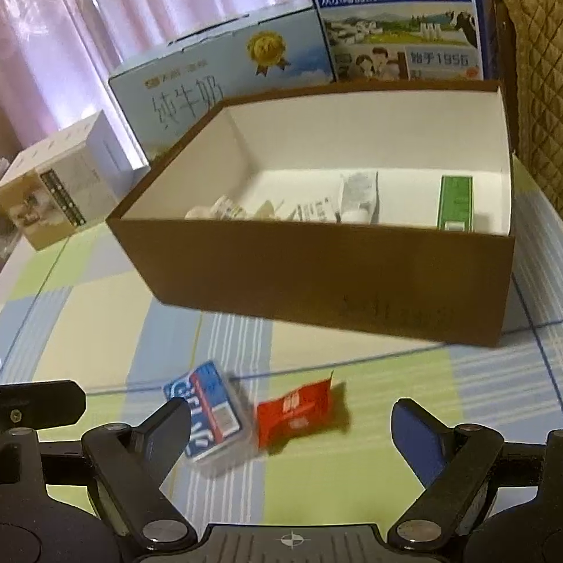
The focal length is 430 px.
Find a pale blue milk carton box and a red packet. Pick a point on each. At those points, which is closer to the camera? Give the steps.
Pale blue milk carton box: at (274, 46), depth ≈ 46.4 cm
Red packet: at (303, 407), depth ≈ 29.8 cm
Compare the depths: 29.8 < 46.4
Closer to the camera: red packet
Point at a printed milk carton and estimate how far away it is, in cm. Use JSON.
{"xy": [400, 2], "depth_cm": 41.8}
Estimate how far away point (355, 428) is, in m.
0.31
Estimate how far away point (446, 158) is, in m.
0.46
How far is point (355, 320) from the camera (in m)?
0.35
